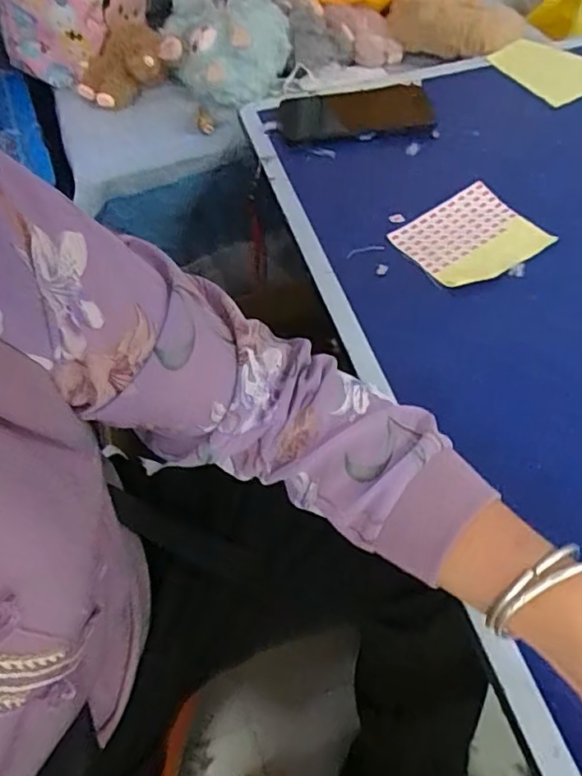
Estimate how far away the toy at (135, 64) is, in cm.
72.5
